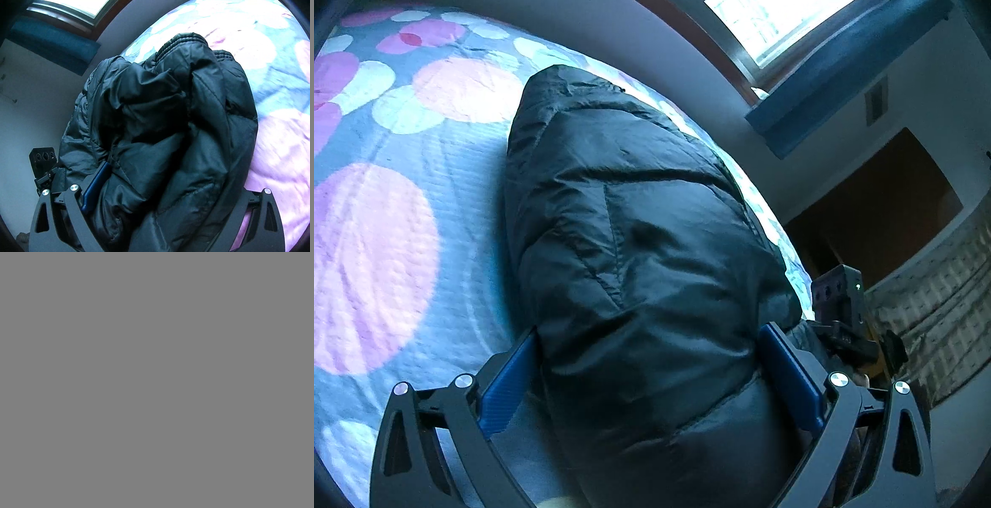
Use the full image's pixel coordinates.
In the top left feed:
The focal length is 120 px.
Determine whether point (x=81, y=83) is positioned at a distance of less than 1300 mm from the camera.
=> Yes.
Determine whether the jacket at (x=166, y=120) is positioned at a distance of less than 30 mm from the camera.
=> No.
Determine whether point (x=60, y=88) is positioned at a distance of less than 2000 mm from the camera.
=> Yes.
